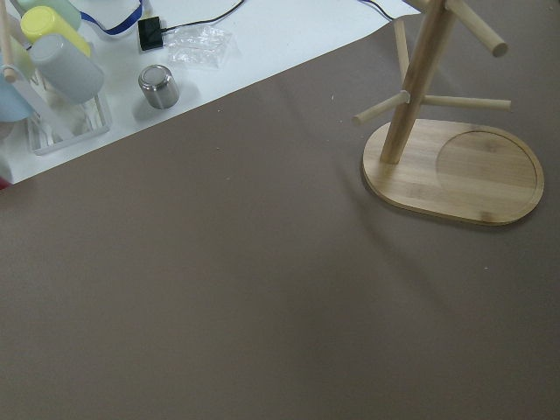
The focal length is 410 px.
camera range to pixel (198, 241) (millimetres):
501
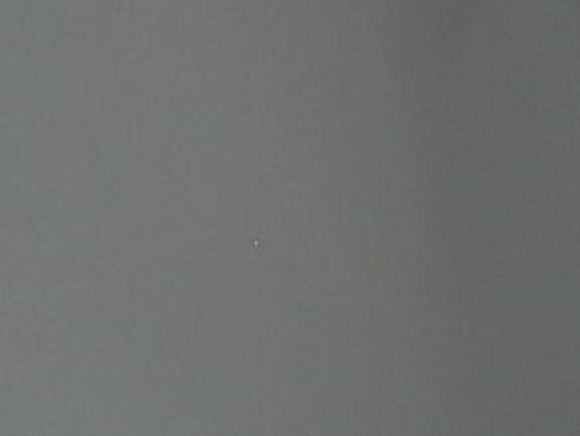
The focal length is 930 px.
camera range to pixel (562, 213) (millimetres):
421
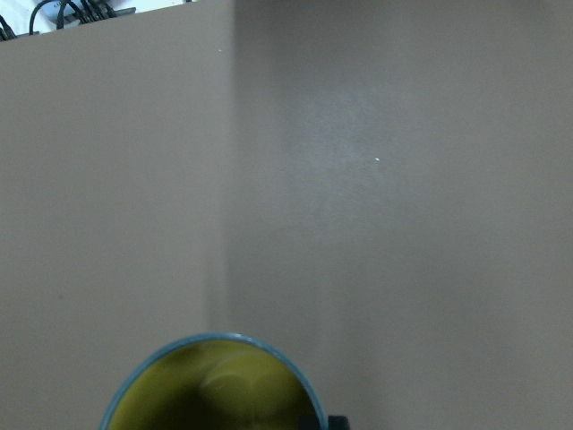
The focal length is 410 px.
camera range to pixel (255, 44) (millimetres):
449
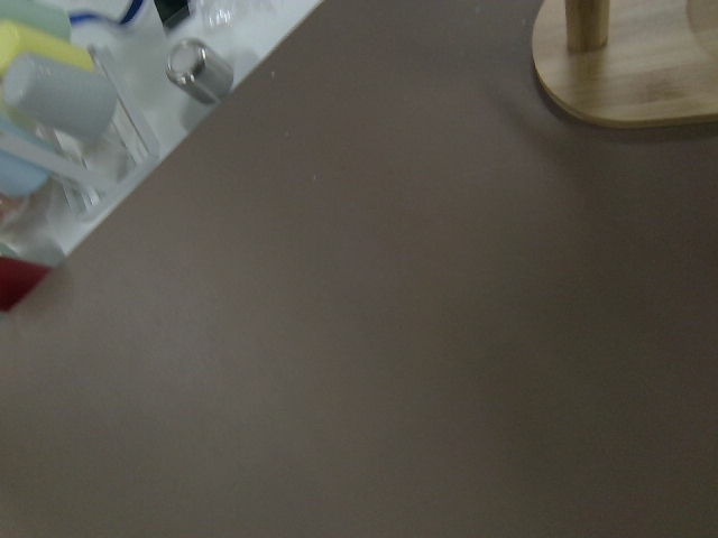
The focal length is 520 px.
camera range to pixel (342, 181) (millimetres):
397
